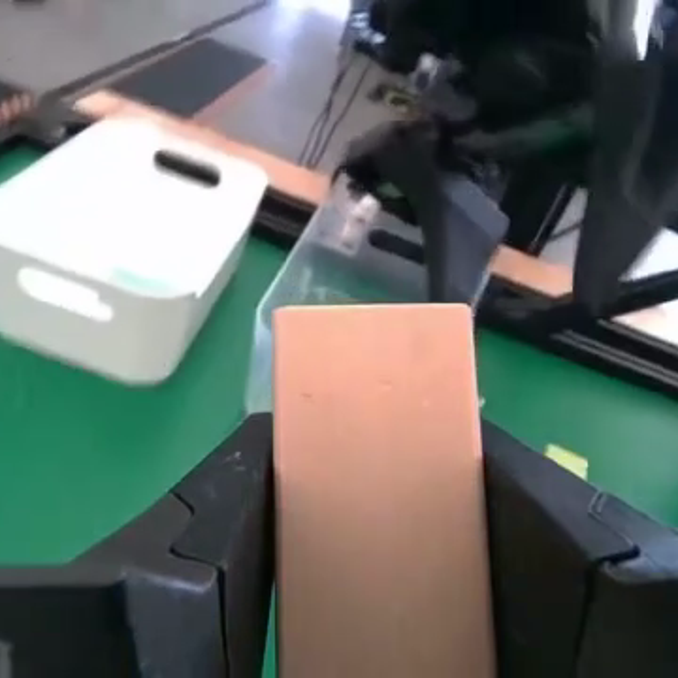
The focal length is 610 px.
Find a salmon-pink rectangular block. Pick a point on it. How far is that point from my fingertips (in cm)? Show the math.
Where the fingertips would meet: at (362, 451), depth ≈ 11.0 cm
Salmon-pink rectangular block: at (383, 554), depth ≈ 8.5 cm
Forward = object depth - fingertip depth = 8.5 - 11.0 = -2.5 cm
Right of the fingertips ≈ 0.1 cm
Down from the fingertips ≈ 1.0 cm
Distance = √(forward² + right² + down²) = √((-2.5)² + 0.1² + 1.0²) = 2.7 cm
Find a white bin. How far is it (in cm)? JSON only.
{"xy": [106, 234], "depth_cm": 47.0}
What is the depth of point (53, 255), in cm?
33.5
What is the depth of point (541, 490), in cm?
7.5
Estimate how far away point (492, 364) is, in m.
0.509
